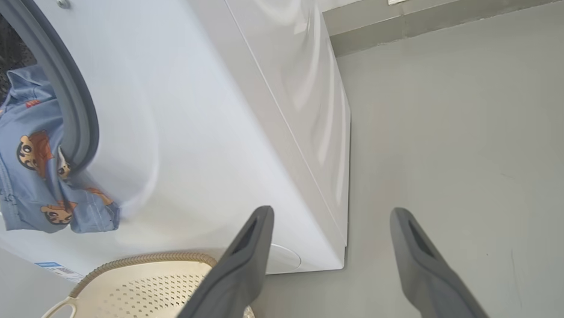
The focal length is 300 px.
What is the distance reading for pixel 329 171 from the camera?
41.3 centimetres

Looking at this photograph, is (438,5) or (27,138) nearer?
(27,138)

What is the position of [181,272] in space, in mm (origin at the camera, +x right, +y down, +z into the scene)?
(-144, 166, 446)

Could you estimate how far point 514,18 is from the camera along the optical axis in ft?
2.224

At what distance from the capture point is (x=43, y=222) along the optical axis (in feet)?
1.082

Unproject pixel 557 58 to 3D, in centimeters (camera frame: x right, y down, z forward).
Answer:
(56.3, -21.0, 52.5)

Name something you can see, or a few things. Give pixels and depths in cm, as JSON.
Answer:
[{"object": "clothes", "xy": [40, 186], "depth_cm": 32.3}, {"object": "basket", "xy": [137, 312], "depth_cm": 51.6}]

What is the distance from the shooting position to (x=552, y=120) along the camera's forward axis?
43.5 centimetres

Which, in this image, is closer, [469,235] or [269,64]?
[269,64]

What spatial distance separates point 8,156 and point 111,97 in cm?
14.1

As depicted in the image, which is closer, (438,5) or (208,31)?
(208,31)

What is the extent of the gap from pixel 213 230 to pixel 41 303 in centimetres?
60.1

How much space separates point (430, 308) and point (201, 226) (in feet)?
1.126

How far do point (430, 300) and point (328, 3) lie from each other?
0.995 metres

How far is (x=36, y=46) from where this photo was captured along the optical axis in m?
0.250

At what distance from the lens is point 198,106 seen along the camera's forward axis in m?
0.243

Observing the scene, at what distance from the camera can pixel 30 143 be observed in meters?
0.327

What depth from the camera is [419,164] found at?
49.8 centimetres
